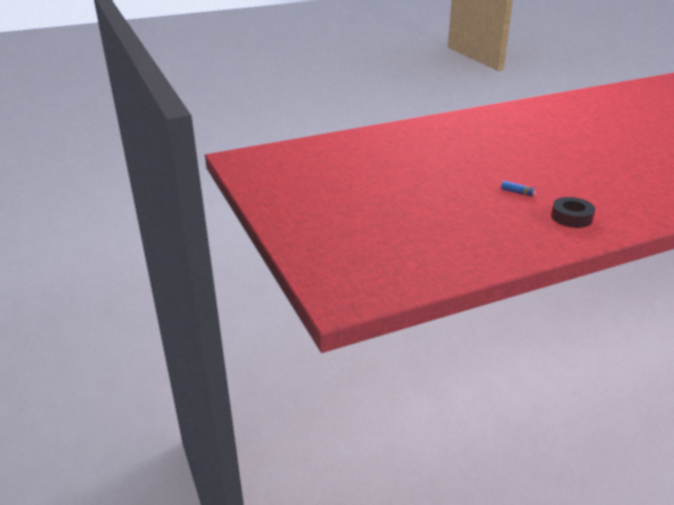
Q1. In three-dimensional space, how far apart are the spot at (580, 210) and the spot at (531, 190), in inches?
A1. 3.1 inches

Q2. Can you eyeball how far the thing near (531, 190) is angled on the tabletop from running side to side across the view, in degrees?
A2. 32 degrees

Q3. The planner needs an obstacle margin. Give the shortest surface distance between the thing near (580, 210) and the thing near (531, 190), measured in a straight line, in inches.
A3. 1.7 inches

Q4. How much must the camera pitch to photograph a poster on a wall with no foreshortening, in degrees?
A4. 33 degrees

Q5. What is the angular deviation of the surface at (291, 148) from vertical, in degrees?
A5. 90 degrees

